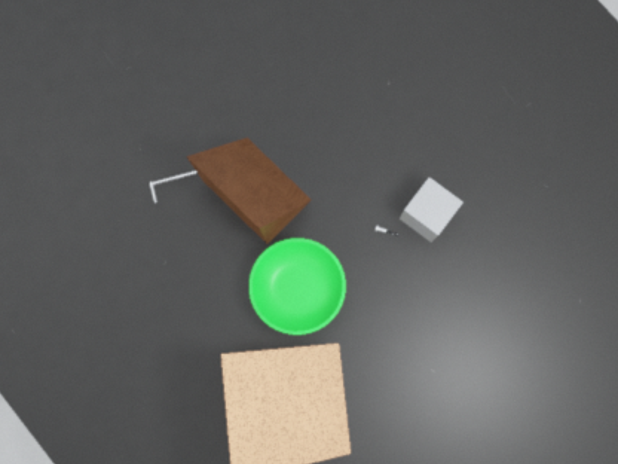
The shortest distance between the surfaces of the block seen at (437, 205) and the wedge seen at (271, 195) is 9 cm.
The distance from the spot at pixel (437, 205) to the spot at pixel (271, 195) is 16 cm.
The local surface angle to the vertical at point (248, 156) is 38 deg.
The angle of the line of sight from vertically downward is 11 deg.
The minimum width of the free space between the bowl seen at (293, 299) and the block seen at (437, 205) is 8 cm.
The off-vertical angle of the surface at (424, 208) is 90 deg.
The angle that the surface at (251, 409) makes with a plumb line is 50 deg.
